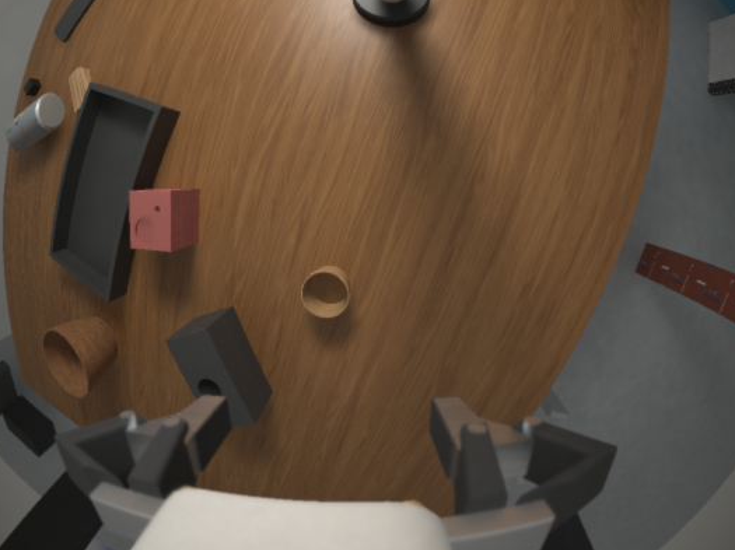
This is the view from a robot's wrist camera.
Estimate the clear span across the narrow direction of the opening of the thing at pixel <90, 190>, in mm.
Roughly 144 mm.
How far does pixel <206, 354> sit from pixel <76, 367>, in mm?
Roughly 330 mm.
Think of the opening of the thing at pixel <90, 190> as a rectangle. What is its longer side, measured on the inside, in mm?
Roughly 260 mm.
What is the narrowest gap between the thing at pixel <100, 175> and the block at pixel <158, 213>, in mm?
Roughly 14 mm.
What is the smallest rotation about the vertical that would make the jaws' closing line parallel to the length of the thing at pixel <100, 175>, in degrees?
Roughly 62°.
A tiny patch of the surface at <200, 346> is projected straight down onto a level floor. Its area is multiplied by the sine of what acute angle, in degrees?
Roughly 90°.
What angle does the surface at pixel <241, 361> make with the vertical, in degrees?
Roughly 0°.
